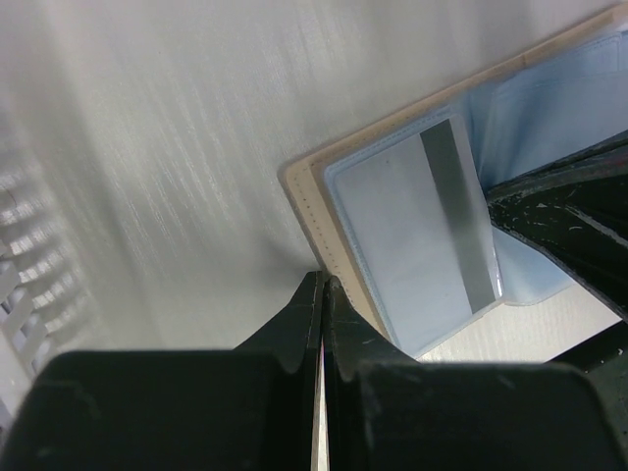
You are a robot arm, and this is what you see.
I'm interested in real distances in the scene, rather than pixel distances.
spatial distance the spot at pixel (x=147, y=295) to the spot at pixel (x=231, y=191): 47 millimetres.
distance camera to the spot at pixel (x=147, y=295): 135 millimetres.
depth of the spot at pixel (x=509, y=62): 147 millimetres.
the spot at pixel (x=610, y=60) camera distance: 158 millimetres.
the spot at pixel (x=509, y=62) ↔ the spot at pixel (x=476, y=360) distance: 139 millimetres.
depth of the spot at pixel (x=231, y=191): 132 millimetres.
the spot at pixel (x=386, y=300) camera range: 160 millimetres.
